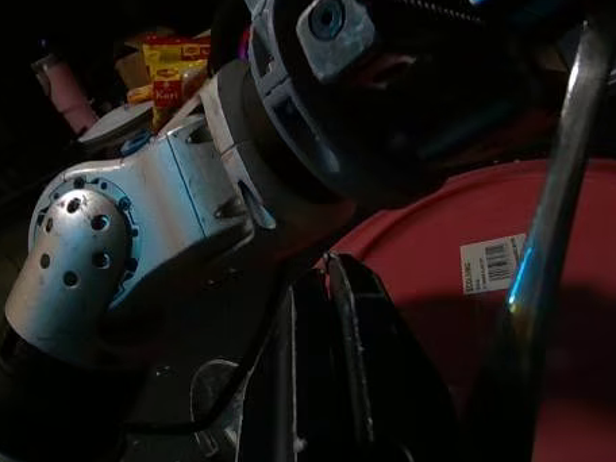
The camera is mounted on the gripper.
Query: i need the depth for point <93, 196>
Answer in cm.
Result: It's roughly 18.4cm from the lens.
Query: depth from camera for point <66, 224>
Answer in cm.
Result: Around 18.3cm.
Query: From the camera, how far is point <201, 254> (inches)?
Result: Depth: 7.0in.
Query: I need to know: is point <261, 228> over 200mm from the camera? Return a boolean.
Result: False
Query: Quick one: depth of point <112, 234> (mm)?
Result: Point <112, 234> sits about 181mm away.
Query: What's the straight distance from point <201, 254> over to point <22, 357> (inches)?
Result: roughly 3.1in
